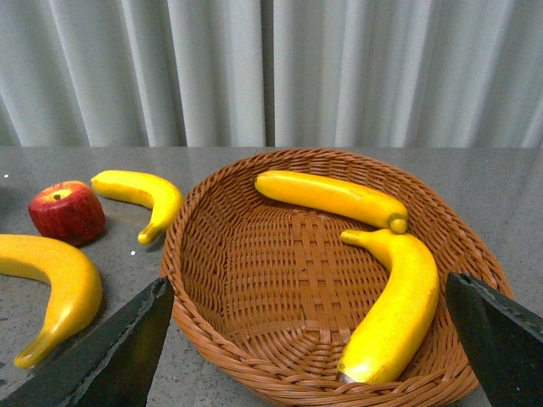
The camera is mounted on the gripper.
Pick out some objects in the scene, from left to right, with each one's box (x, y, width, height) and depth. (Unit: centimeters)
white curtain: [0, 0, 543, 148], 59.2 cm
yellow banana: [0, 234, 103, 135], 27.7 cm
red apple: [28, 181, 77, 65], 36.2 cm
yellow banana: [91, 170, 91, 75], 41.9 cm
brown wicker basket: [161, 148, 351, 259], 30.4 cm
yellow banana: [254, 170, 154, 63], 35.5 cm
yellow banana: [337, 229, 102, 155], 21.3 cm

